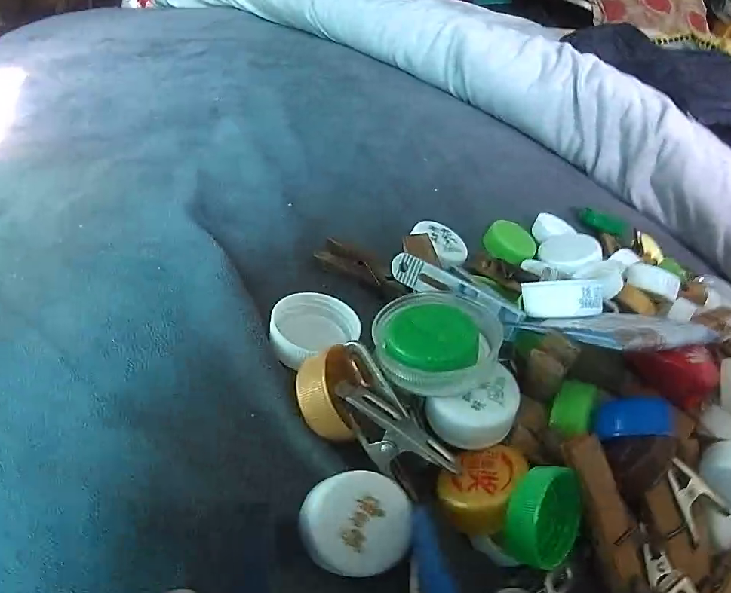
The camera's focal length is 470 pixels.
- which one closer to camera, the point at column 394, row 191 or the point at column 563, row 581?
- The point at column 563, row 581
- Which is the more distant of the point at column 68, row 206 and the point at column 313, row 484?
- The point at column 68, row 206
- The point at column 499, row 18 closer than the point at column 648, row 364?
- No
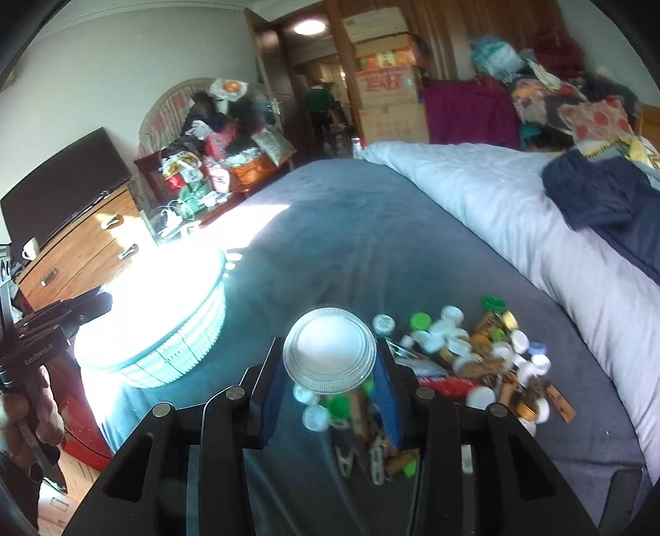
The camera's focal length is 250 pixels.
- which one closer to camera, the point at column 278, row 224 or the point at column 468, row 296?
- The point at column 468, row 296
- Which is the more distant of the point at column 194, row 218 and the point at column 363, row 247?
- The point at column 194, row 218
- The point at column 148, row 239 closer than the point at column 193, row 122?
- Yes
